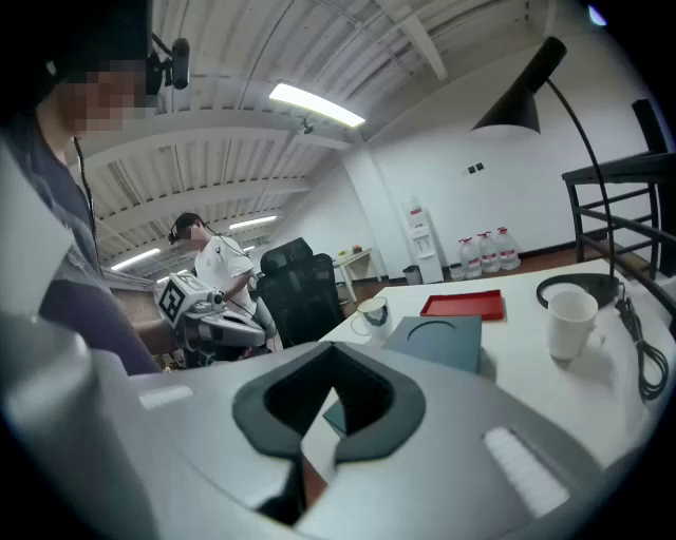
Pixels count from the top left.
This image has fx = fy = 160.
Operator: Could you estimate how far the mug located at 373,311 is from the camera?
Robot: 36 centimeters from the camera.
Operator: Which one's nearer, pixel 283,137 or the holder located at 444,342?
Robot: The nearer one is the holder located at 444,342.
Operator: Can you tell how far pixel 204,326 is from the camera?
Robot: Roughly 19 centimeters from the viewpoint.
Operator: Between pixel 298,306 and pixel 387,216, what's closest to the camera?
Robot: It looks like pixel 298,306 is nearer.
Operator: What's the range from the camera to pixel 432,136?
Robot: Maybe 178 centimeters.
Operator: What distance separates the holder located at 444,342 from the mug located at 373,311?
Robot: 17 centimeters
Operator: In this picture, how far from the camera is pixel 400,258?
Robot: About 273 centimeters from the camera.
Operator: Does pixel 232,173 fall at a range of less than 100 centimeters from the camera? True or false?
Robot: false
